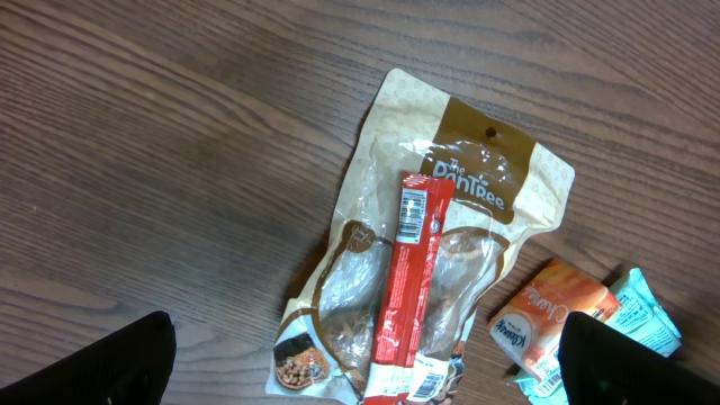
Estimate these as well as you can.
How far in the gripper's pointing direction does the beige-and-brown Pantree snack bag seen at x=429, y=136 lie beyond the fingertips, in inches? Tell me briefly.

That'd be 6.1 inches.

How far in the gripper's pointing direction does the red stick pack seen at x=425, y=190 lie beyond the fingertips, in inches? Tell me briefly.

That'd be 5.2 inches.

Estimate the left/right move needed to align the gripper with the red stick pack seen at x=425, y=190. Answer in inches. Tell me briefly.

Roughly 1.5 inches right.

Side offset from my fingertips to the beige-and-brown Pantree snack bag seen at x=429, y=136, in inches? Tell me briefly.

That's 1.7 inches right.

